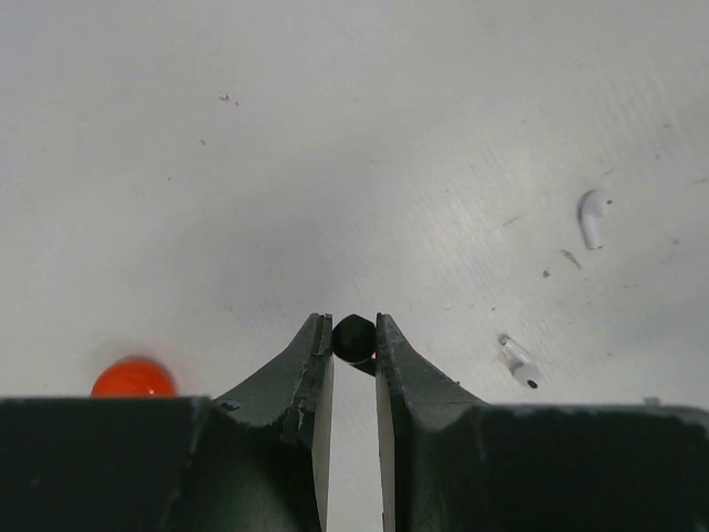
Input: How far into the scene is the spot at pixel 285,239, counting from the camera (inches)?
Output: 10.0 in
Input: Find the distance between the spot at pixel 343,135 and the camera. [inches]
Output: 9.6 in
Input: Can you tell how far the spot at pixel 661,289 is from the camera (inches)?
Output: 9.6 in
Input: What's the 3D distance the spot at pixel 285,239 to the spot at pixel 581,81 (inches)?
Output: 7.3 in
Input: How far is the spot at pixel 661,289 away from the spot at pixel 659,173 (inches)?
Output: 2.6 in
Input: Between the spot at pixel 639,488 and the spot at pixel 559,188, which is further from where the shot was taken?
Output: the spot at pixel 559,188
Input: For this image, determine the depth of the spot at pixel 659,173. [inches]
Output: 9.3 in
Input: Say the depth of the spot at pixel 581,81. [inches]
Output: 9.2 in
